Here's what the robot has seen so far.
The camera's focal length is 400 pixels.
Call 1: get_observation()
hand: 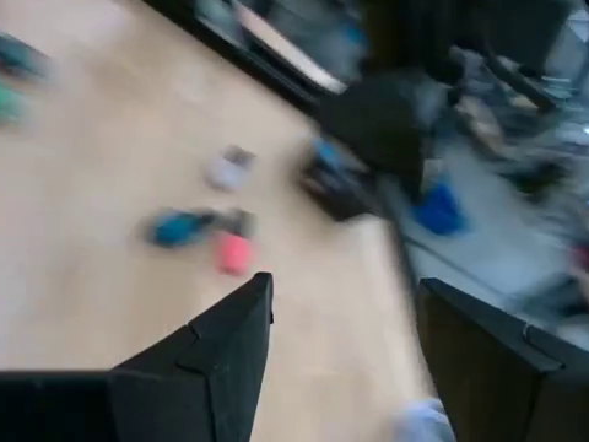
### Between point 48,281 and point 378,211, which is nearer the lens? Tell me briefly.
Point 48,281, by the look of it.

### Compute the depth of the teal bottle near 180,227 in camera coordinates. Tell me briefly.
About 288 mm from the camera.

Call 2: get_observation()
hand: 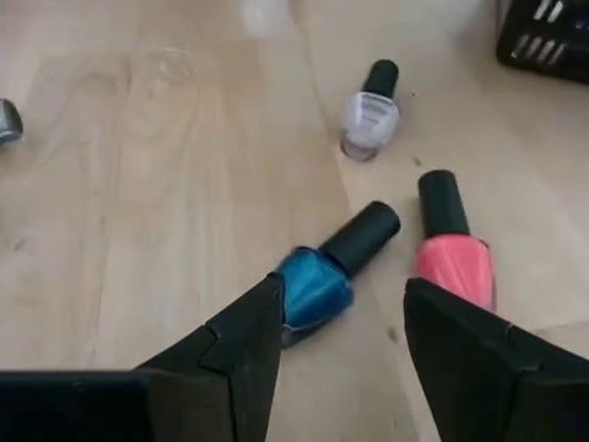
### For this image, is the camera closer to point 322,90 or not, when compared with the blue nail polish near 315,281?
no

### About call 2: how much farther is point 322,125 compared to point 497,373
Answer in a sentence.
The gap is 129 mm.

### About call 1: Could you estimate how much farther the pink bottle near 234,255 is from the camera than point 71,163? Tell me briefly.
44 mm behind.

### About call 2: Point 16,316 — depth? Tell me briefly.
About 128 mm.

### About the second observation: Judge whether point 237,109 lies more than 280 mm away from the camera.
no

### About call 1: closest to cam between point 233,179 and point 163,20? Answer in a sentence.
Pretty sure it's point 233,179.

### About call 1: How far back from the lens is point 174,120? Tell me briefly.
365 mm from the camera.

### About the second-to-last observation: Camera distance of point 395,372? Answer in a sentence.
That's 402 mm.

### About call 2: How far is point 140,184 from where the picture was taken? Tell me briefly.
163 mm.

